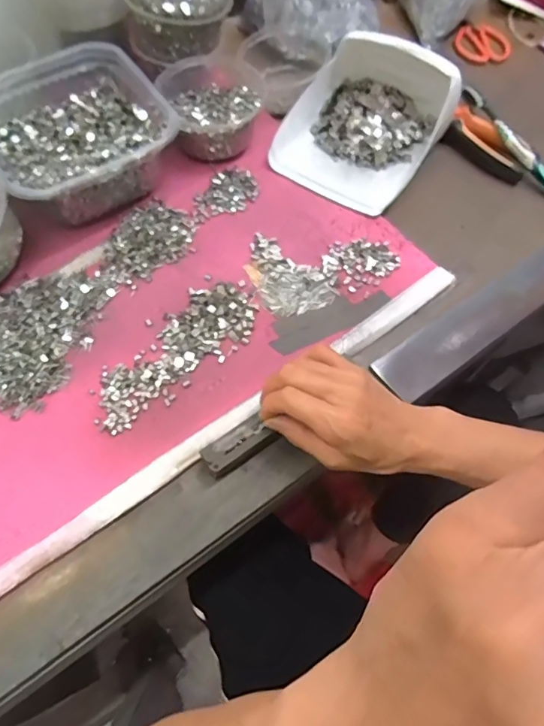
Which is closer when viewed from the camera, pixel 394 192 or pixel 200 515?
pixel 200 515

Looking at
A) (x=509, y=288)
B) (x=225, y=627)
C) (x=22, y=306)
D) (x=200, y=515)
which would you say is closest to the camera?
(x=200, y=515)

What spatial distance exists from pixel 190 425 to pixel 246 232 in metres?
0.213

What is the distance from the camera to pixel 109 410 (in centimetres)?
39.4

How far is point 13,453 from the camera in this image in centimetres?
37.8

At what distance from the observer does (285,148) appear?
536 mm

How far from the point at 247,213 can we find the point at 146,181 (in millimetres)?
107

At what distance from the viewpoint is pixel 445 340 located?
44.9cm

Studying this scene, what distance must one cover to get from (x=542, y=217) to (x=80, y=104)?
52.3 centimetres

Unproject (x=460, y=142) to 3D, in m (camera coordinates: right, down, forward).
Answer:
(0.216, -0.253, 0.558)

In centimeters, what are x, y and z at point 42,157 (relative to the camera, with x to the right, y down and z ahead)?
(-23.0, -20.5, 47.0)

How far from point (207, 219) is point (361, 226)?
16.1 cm

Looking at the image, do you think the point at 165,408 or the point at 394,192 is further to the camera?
the point at 394,192

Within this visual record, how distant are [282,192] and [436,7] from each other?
0.364m

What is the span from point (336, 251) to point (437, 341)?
0.132 metres

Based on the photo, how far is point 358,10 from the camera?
0.618 m

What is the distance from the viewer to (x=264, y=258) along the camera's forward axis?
1.546 ft

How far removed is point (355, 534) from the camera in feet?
3.167

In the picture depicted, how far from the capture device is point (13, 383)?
395 mm

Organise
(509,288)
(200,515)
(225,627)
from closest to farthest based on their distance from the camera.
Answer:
1. (200,515)
2. (509,288)
3. (225,627)

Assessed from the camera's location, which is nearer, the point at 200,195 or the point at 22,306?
the point at 22,306

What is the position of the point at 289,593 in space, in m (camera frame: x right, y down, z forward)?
(0.021, 0.273, 0.556)

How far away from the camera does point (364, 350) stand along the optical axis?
1.452 feet
